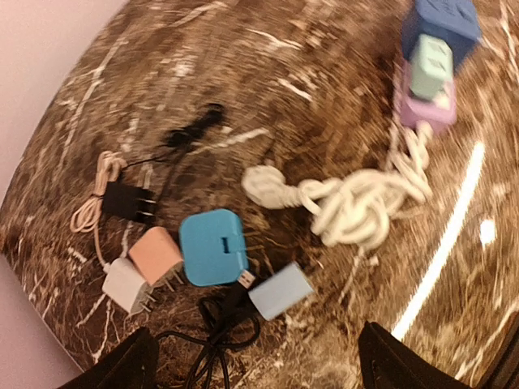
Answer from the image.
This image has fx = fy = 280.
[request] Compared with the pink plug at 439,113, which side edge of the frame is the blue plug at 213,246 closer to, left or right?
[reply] Left.
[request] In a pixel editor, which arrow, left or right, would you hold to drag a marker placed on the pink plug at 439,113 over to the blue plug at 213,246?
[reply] Left.
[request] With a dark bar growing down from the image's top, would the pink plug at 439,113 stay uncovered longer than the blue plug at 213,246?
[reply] No.
